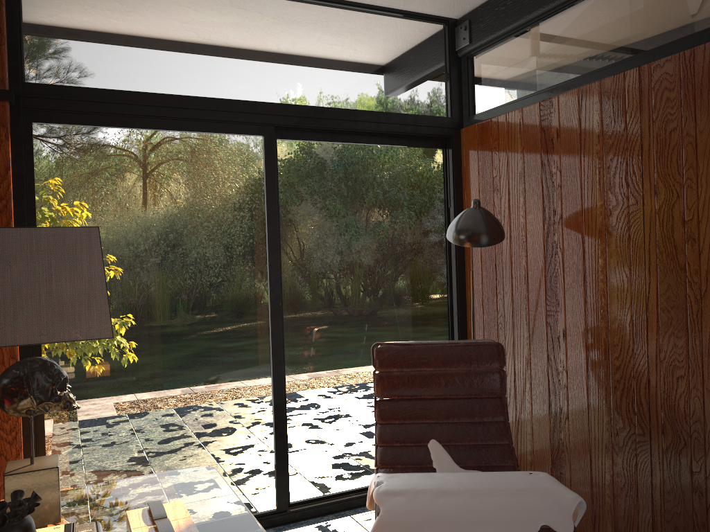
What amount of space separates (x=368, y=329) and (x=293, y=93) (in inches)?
49.4

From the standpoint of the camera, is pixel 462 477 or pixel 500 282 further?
pixel 500 282

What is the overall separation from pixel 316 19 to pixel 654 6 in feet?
5.04

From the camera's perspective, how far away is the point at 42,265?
1447 mm

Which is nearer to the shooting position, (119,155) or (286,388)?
(119,155)

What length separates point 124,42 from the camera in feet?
8.76

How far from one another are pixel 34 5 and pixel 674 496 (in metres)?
3.17

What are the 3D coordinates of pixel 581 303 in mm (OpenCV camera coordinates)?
(982, 161, 2668)

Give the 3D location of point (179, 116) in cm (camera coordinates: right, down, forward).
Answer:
(-79, -67, 275)

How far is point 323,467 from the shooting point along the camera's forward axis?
3.11 meters

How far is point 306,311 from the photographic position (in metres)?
3.08

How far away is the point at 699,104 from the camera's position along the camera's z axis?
2149 mm

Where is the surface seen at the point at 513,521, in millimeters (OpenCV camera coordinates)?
(458, 739, 1779)

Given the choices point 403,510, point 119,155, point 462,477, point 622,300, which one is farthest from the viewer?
point 119,155

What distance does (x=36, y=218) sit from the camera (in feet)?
8.27

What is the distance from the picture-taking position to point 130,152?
268cm

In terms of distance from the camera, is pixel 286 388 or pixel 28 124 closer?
pixel 28 124

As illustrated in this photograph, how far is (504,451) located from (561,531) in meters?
0.77

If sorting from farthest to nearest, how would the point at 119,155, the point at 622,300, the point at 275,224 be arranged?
the point at 275,224 → the point at 119,155 → the point at 622,300

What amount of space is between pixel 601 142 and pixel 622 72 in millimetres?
280

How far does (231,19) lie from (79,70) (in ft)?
2.38

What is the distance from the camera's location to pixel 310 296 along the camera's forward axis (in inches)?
122

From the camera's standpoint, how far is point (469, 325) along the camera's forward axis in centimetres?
340
